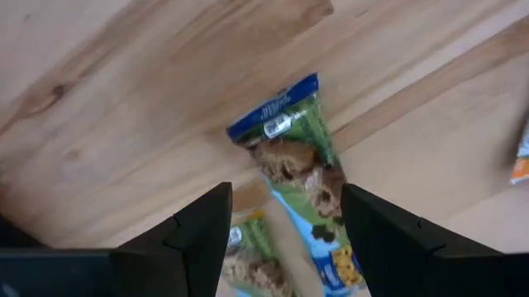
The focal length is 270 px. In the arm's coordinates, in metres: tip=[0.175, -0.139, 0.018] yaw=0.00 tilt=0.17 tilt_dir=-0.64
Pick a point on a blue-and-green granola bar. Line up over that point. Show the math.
Blue-and-green granola bar: at (302, 186)
Where the gripper would land: (284, 178)
Error right in the picture ≈ 0.008 m
Error up in the picture ≈ -0.004 m
Picture right, in the arm's axes = (cos(yaw), sin(yaw)) = (cos(0.00), sin(0.00)) = (1.000, 0.000)
Picture up, in the arm's axes = (-sin(yaw), cos(yaw)) = (0.000, 1.000)
Move = error right · picture right + error up · picture up = 0.008 · (1.000, 0.000) + (-0.004) · (0.000, 1.000) = (0.008, -0.004) m
New position = tip + move = (0.175, -0.139) + (0.008, -0.004) = (0.183, -0.143) m
Distance to move = √(0.008² + (-0.004)²) = 0.009 m
Already lined up (within 0.02 m)? 0.009 < 0.02, so yes
